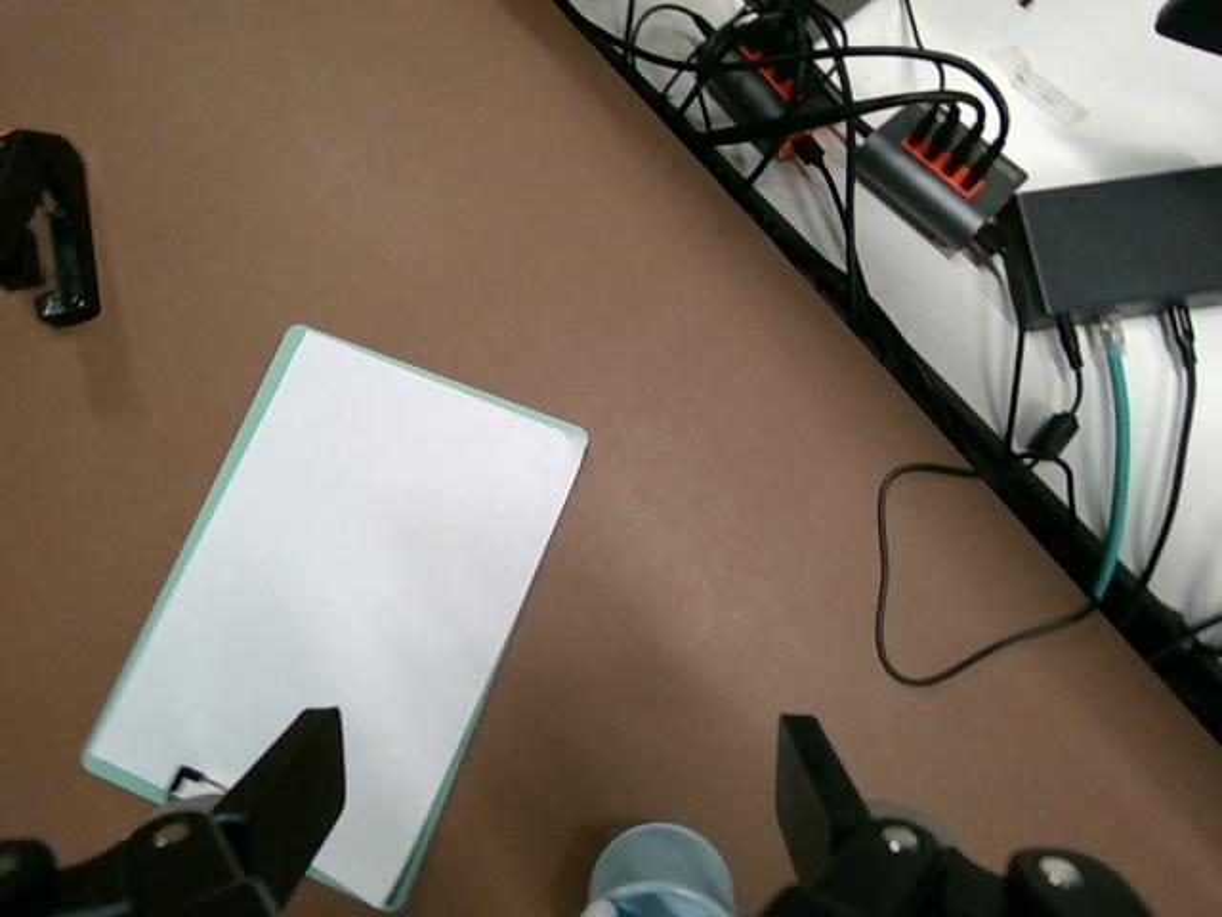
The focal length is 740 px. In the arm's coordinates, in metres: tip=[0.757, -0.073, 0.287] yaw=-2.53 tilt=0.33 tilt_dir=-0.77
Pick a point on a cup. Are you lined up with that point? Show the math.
Cup: pixel (659, 870)
Going straight down, the gripper lands at: (626, 661)
Error right in the image ≈ 0.017 m
Error up in the image ≈ -0.095 m
Image right, in the arm's axes = (cos(yaw), sin(yaw)) = (cos(-2.53), sin(-2.53)) = (-0.819, -0.574)
Image up, in the arm's axes = (-sin(yaw), cos(yaw)) = (0.574, -0.819)
Move = error right * image right + error up * image up = 0.017 * (-0.819, -0.574) + (-0.095) * (0.574, -0.819) = (-0.068, 0.068) m
Target = tip + move = (0.757, -0.073) + (-0.068, 0.068) = (0.689, -0.005) m
Distance to move = sqrt((-0.068)^2 + 0.068^2) = 0.096 m
Lined up (within 0.02 m)? 0.096 >= 0.02, so no
